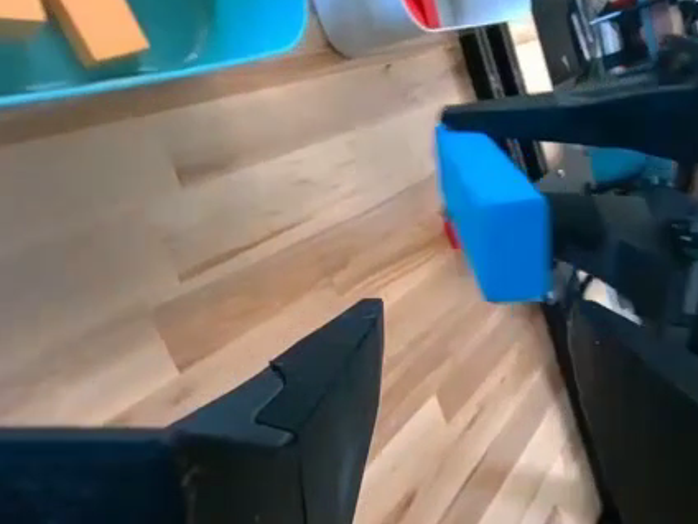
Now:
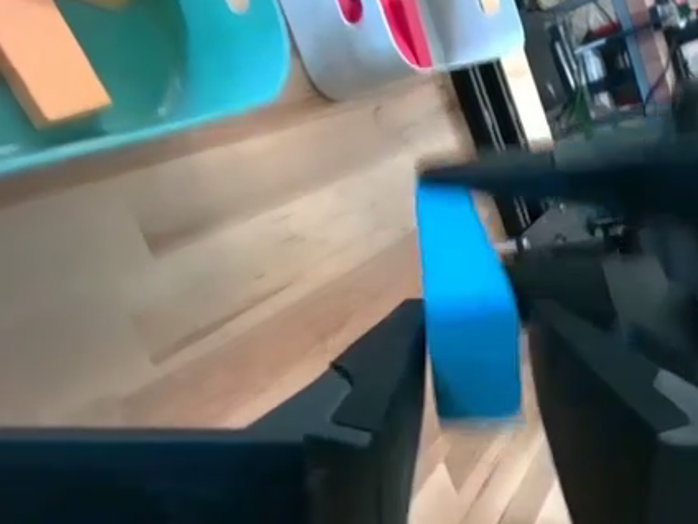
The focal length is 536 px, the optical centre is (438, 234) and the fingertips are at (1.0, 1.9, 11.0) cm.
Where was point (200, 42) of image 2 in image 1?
out of view
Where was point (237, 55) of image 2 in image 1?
[261, 7]
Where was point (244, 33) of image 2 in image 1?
out of view
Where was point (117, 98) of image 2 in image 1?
[155, 43]
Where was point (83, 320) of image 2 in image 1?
[120, 237]
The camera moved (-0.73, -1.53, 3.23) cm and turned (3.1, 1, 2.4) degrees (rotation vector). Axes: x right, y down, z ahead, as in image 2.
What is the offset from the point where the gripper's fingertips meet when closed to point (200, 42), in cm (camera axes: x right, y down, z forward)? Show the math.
Match in image 1: out of view, so can't triangulate
Estimated depth ~ 27.3 cm
Right of the camera ~ -12.3 cm
Down from the camera ~ -9.9 cm
Offset = (right, down, depth) - fingertips = (-12.3, -9.9, 27.3) - (1.0, 1.9, 11.0) = (-13.3, -11.8, 16.3) cm
Would the fingertips close on that exact spot? no
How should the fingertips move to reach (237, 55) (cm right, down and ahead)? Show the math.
Match in image 1: (261, 7)
Lens distortion: small
Without the rotation = (261, 7) rotated by (-3.1, -1, -2.4) degrees = (246, 47)
Disparity in x = 246 - 237 = 9 px, too small to triangulate
Estimated depth ~ 26.1 cm
Right of the camera = (x - centre x) * depth / focal length = (237 - 438) * 26.1 / 536 = -9.8 cm
Down from the camera = (y - centre y) * depth / focal length = (55 - 234) * 26.1 / 536 = -8.7 cm
Offset = (right, down, depth) - fingertips = (-9.8, -8.7, 26.1) - (1.0, 1.9, 11.0) = (-10.8, -10.6, 15.1) cm
Would the fingertips close on that exact spot? no
